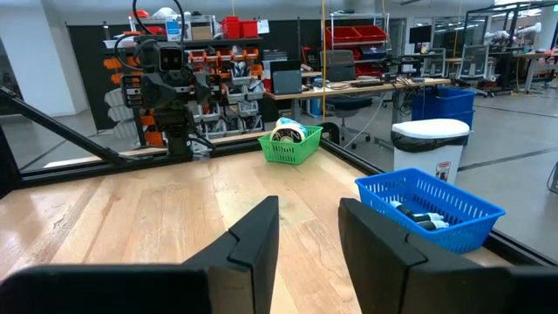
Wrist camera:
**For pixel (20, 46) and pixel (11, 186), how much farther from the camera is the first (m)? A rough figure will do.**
3.4

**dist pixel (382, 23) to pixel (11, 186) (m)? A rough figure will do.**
5.1

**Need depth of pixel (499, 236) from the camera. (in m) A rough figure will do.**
0.3

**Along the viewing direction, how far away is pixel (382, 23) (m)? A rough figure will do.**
4.6

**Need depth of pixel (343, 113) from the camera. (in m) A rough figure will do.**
3.1

